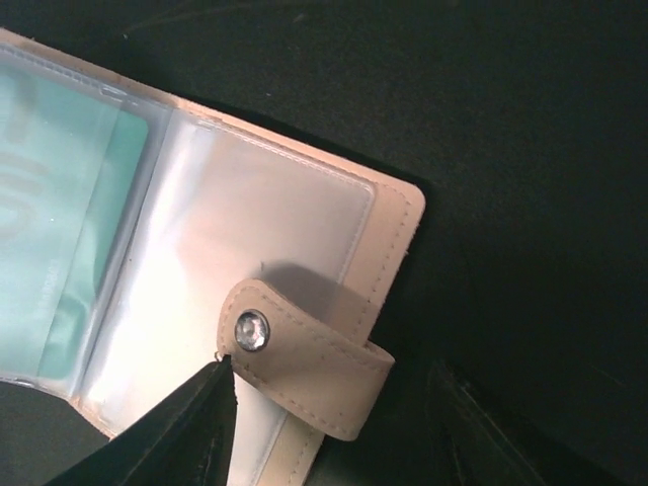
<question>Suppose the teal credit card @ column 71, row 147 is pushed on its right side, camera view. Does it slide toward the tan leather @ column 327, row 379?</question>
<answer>No</answer>
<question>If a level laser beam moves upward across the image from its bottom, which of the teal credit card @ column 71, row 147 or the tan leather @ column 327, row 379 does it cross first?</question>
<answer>The tan leather</answer>
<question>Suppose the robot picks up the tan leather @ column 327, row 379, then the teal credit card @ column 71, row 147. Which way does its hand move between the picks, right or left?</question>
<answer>Left</answer>
